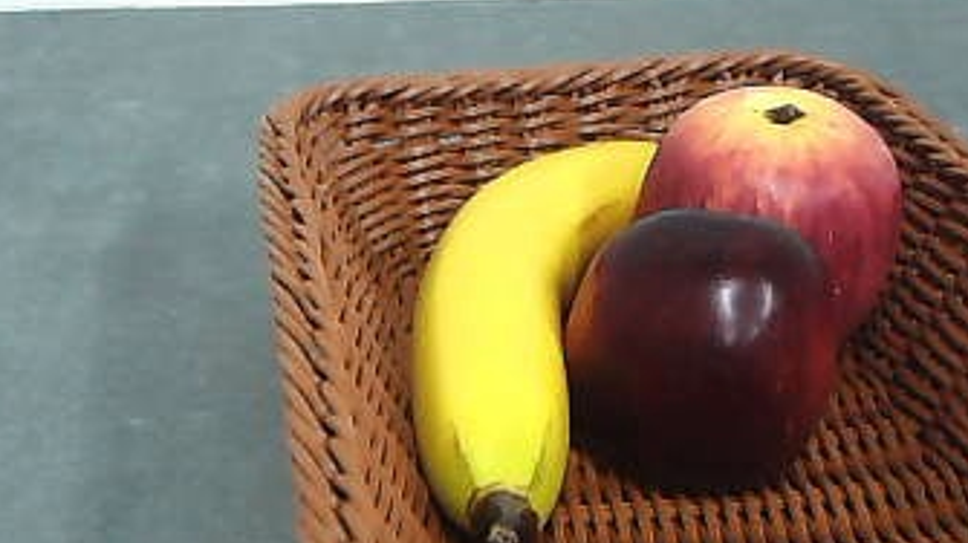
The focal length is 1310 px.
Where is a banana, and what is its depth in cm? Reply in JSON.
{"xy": [501, 333], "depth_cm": 32.1}
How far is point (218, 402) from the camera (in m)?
0.39
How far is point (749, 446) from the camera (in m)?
0.31
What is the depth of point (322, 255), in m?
0.33
